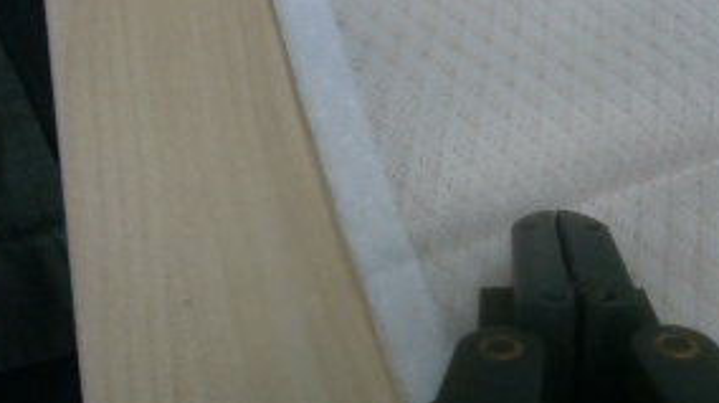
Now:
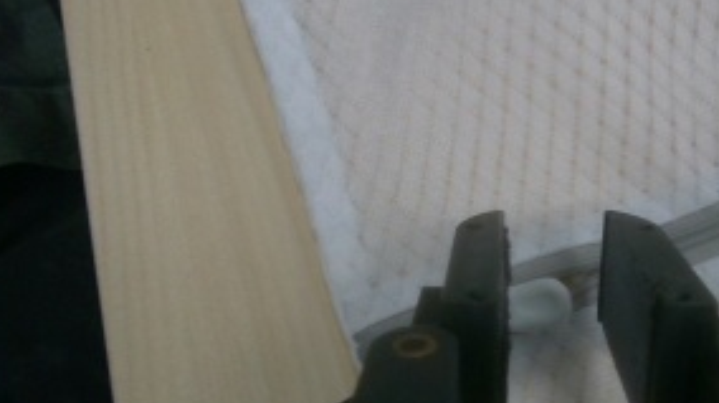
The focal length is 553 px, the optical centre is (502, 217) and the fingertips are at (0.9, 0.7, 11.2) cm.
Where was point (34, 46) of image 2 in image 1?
[15, 180]
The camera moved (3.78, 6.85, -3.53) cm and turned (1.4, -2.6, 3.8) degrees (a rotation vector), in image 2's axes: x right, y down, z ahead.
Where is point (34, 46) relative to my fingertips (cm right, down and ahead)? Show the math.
In image 1: (15, 180)
Lens distortion: small
Corrected for the turn = (15, 180) rotated by (-1.4, 2.6, -3.8) degrees = (57, 225)
Disparity in y = 225 - 46 = 179 px
Pixels from centre = 225 - 217 = 8 px
Depth = (focal length * move down - pixels from centre * move ahead) / disparity = (553 * 6.85 - 8 * (-3.53)) / 179 = (3788.05 - (-28.24)) / 179 = 3816.29 / 179 = 21.3 cm
Right of the camera ≈ -18.3 cm
Down from the camera ≈ -6.6 cm
Offset = (right, down, depth) - fingertips = (-18.3, -6.6, 21.3) - (0.9, 0.7, 11.2) = (-19.2, -7.3, 10.1) cm
Between the fingers? no
